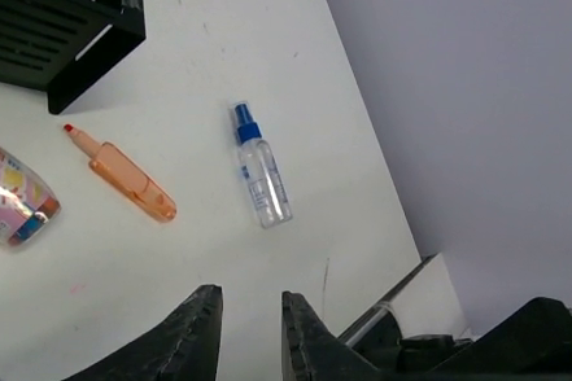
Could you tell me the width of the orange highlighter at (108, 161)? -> Approximately 2.7 centimeters.
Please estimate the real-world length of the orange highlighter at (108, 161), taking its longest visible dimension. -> Approximately 11.2 centimeters.
